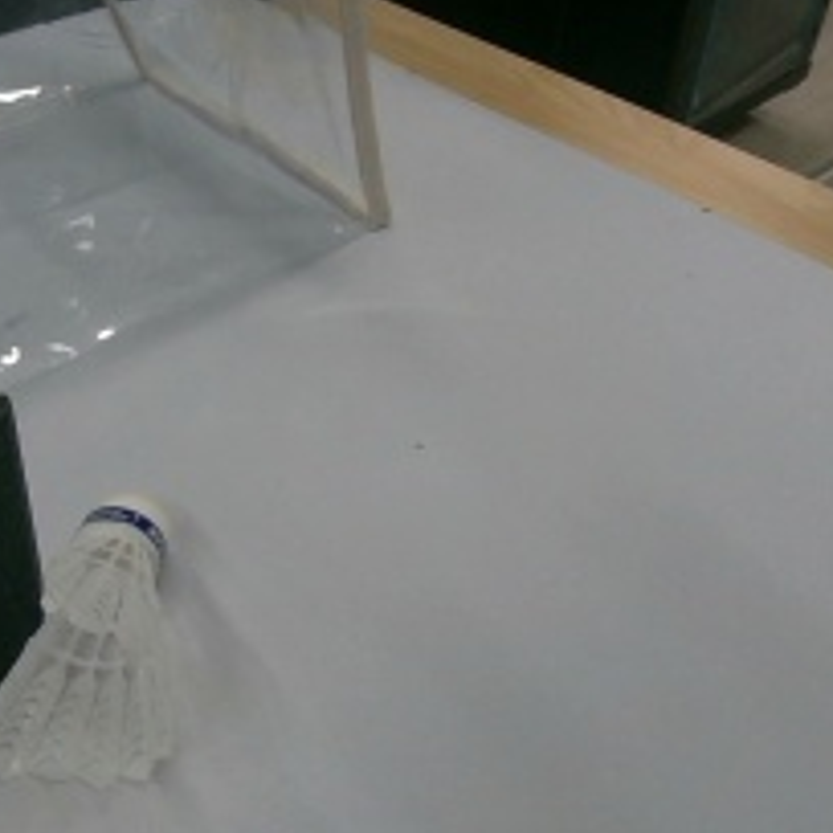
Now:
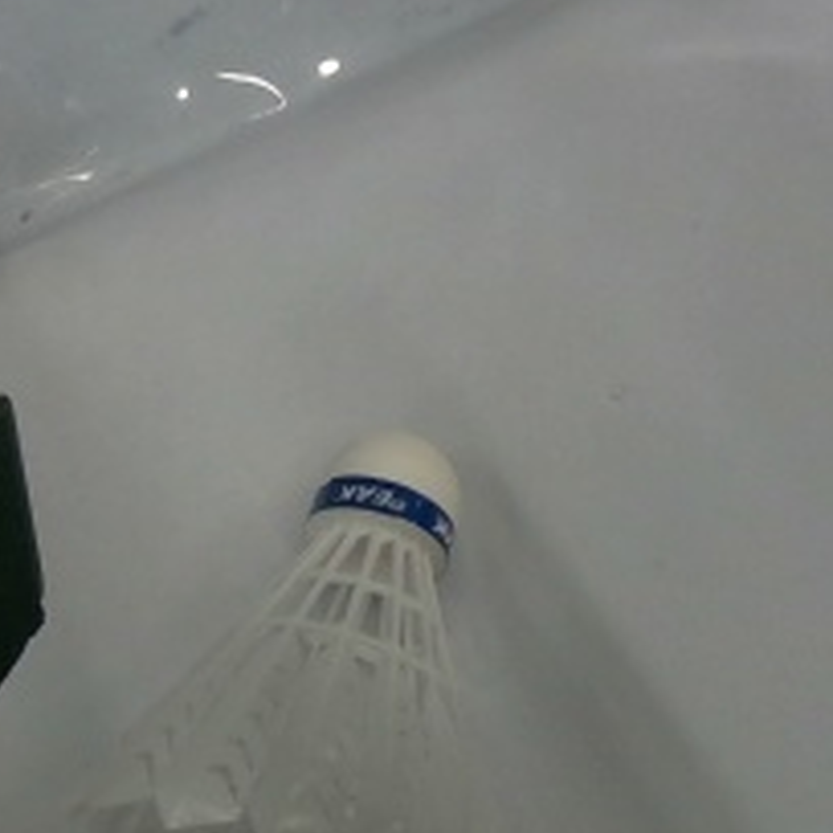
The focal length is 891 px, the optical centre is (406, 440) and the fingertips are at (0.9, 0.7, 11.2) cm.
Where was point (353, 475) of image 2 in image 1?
[99, 508]
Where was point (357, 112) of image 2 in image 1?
[122, 358]
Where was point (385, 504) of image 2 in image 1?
[116, 517]
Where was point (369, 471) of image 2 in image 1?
[108, 504]
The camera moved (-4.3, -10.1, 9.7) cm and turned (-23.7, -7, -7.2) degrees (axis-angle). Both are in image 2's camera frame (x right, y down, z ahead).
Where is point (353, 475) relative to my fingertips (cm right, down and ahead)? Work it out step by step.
Same point in image 1: (99, 508)
Lens distortion: small
Without the rotation = (99, 508) rotated by (23.7, 7, 7.2) degrees = (220, 98)
Disparity in y = 98 − 475 = -377 px
Pixels from centre = 98 − 440 = -342 px
Depth = (focal length × move down − pixels from centre × move ahead) ÷ disparity = (891 × (-10.1) − (-342) × 9.7) ÷ (-377) = (-8999.1 − (-3317.4)) ÷ (-377) = -5681.7 ÷ (-377) = 15.1 cm
Right of the camera = (x − centre x) × depth ÷ focal length = (353 − 406) × 15.1 ÷ 891 = -0.9 cm
Down from the camera = (y − centre y) × depth ÷ focal length = (475 − 440) × 15.1 ÷ 891 = 0.6 cm
From the fingertips = (right, down, depth) − fingertips = (-0.9, 0.6, 15.1) − (0.9, 0.7, 11.2) = (-1.8, -0.1, 3.9) cm
Between the fingers? no
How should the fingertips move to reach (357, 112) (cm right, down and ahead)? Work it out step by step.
Same point in image 1: (122, 358)
Lens distortion: small
Without the rotation = (122, 358) rotated by (23.7, 7, 7.2) degrees = (246, -77)
Disparity in y = -77 − 112 = -189 px
Pixels from centre = -77 − 440 = -517 px
Depth = (focal length × move down − pixels from centre × move ahead) ÷ disparity = (891 × (-10.1) − (-517) × 9.7) ÷ (-189) = (-8999.1 − (-5014.9)) ÷ (-189) = -3984.2 ÷ (-189) = 21.1 cm
Right of the camera = (x − centre x) × depth ÷ focal length = (357 − 406) × 21.1 ÷ 891 = -1.2 cm
Down from the camera = (y − centre y) × depth ÷ focal length = (112 − 440) × 21.1 ÷ 891 = -7.8 cm
From the fingertips = (right, down, depth) − fingertips = (-1.2, -7.8, 21.1) − (0.9, 0.7, 11.2) = (-2.1, -8.5, 9.9) cm
Between the fingers? no
